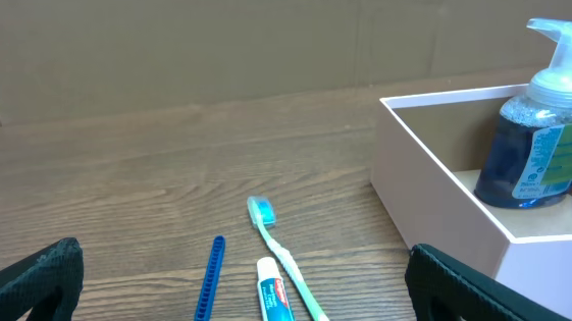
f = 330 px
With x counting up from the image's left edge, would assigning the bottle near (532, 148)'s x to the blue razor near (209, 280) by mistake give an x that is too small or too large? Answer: Too large
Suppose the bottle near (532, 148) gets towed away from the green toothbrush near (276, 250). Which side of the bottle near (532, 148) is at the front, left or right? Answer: Right
